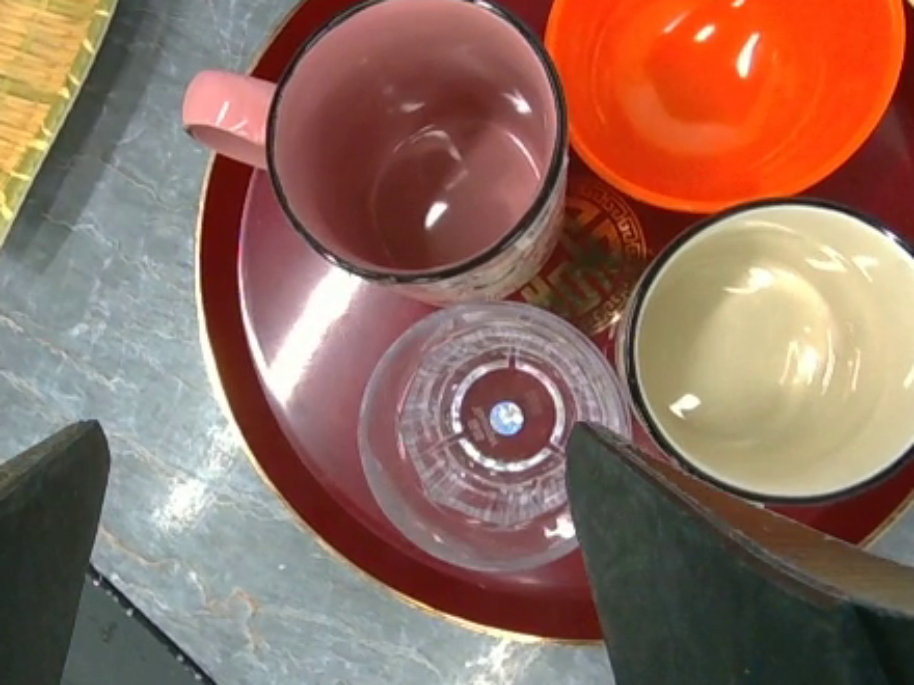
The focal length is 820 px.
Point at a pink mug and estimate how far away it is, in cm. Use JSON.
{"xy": [406, 138], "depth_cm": 32.9}
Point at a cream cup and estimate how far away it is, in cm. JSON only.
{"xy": [790, 337], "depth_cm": 30.0}
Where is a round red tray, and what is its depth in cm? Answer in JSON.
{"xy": [296, 335], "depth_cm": 36.0}
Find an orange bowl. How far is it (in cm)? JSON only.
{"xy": [726, 30], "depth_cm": 28.9}
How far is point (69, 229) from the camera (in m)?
0.40
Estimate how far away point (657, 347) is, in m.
0.25
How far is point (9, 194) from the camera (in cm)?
36.9
